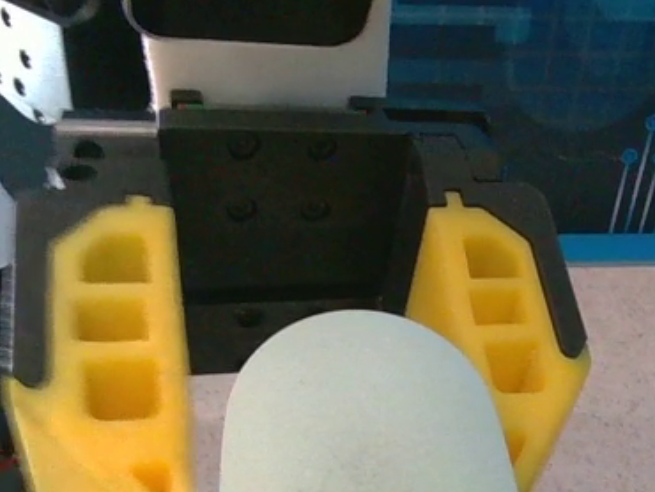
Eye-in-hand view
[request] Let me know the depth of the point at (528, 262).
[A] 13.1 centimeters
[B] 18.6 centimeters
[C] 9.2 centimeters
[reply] [A] 13.1 centimeters
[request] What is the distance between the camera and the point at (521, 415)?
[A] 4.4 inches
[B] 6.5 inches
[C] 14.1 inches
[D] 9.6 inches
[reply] [A] 4.4 inches
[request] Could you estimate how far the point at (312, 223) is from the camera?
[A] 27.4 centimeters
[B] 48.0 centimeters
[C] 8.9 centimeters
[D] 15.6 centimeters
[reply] [D] 15.6 centimeters
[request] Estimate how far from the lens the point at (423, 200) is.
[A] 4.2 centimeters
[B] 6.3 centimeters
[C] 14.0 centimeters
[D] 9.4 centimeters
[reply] [C] 14.0 centimeters
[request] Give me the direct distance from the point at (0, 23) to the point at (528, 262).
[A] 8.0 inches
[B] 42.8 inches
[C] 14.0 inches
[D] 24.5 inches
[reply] [A] 8.0 inches
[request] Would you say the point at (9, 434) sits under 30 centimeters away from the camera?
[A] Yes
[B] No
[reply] [B] No
